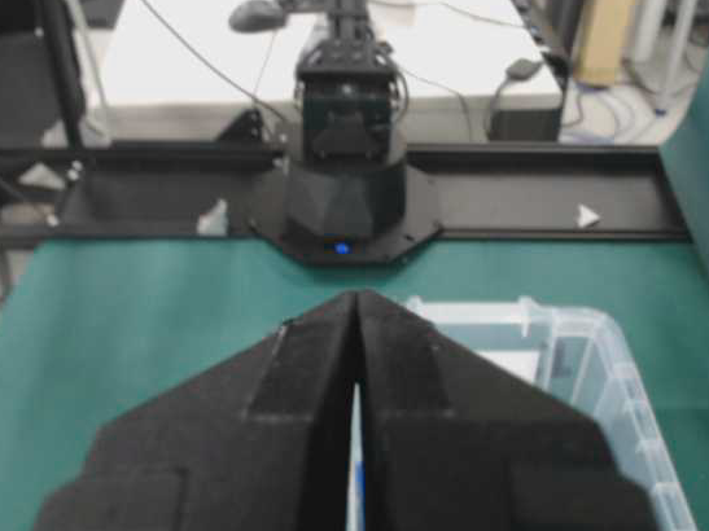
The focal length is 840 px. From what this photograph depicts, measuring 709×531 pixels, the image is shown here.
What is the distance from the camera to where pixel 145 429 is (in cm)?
9.1

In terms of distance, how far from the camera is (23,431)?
0.671 m

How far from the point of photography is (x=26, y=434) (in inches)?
26.31

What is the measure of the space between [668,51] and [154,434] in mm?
2862

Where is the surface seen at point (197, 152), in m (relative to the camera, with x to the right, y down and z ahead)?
(-0.176, -0.128, 0.952)

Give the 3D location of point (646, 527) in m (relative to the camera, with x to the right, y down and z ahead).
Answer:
(0.027, 0.025, 0.078)

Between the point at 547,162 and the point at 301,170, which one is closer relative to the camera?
the point at 301,170

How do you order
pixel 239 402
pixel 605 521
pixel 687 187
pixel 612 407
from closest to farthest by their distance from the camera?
pixel 605 521 → pixel 239 402 → pixel 612 407 → pixel 687 187

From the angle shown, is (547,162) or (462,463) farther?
(547,162)

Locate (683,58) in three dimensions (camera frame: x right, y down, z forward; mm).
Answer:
(1039, -653, 2666)

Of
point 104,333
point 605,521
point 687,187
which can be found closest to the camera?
point 605,521

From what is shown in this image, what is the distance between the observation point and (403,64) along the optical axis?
4.004 feet

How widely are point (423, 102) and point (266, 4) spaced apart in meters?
0.345

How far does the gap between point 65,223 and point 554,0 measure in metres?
1.253

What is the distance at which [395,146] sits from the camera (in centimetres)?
82.4

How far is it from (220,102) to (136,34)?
0.850ft

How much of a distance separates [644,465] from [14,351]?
0.536 metres

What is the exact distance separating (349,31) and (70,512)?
766 millimetres

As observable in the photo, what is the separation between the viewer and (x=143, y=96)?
3.744 ft

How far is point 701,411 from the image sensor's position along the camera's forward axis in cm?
68.9

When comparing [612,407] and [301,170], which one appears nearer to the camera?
[612,407]

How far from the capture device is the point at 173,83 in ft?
3.848

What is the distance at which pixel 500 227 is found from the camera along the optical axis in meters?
0.873
